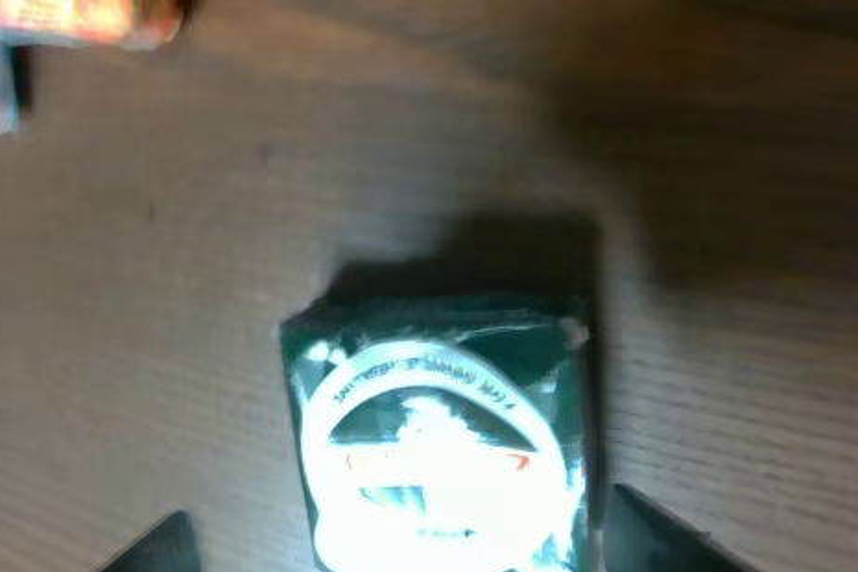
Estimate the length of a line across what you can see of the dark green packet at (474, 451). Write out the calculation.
True size ≈ 5.9 cm
Edges: (300, 455), (584, 449)
Size in pixels = √((584 - 300)² + (455 - 449)²) = 284 px
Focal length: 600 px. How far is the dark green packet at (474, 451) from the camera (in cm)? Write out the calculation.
Depth = focal length × true size / size in pixels = 600 × 5.9 / 284 = 12.5 cm
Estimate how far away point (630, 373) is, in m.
0.128
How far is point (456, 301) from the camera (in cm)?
12.9
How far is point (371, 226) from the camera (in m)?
0.138
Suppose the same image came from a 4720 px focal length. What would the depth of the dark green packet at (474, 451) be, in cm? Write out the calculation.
Depth = focal length × true size / size in pixels = 4720 × 5.9 / 284 = 98.1 cm
